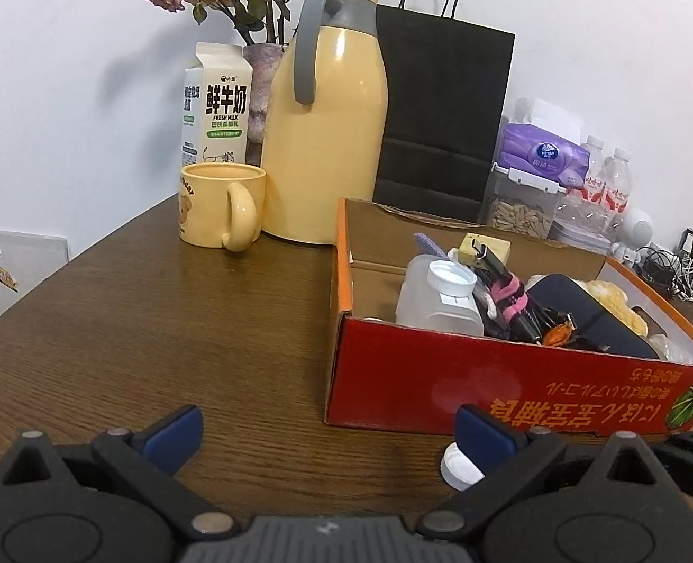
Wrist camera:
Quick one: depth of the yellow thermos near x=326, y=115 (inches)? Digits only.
15.1
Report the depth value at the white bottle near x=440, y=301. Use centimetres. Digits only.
21.8
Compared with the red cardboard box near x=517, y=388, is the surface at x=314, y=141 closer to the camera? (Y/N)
N
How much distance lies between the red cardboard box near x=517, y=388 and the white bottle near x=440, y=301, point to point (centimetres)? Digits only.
6.5
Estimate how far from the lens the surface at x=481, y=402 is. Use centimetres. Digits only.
19.5
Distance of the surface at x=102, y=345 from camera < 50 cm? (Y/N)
Y
